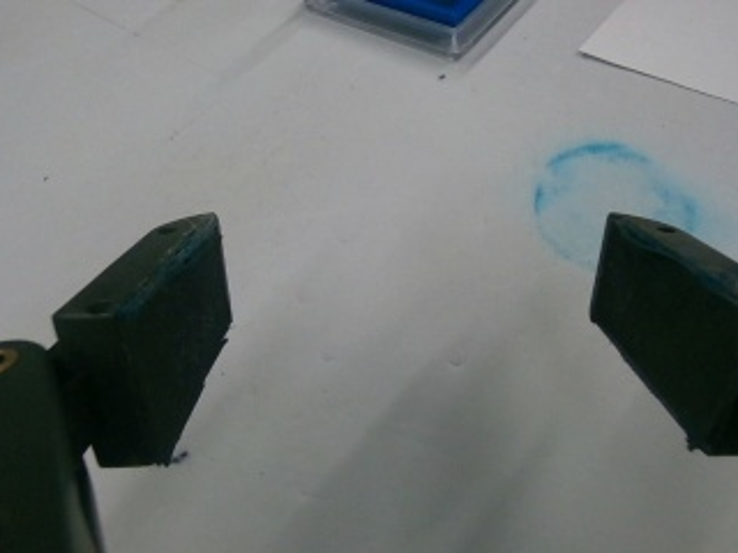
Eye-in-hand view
[request] How far back from the lens is the surface at 663,125?
[reply] 161 millimeters
[request] Which one is less deep in the scene, the surface at 374,102 or the surface at 400,277?
[reply] The surface at 400,277
[request] Would you say the surface at 56,162 is behind the surface at 483,167, depth-wise, from the camera's view? Reply YES or NO.
[reply] YES
[request] Roughly how far is the surface at 56,162 from the surface at 118,326 in the actual scene?
[reply] 184 millimeters
[request] What's the z-distance of the surface at 118,326 from the camera?
[reply] 69 millimeters
[request] From the camera, how far is the surface at 298,289?
[reply] 158 millimeters
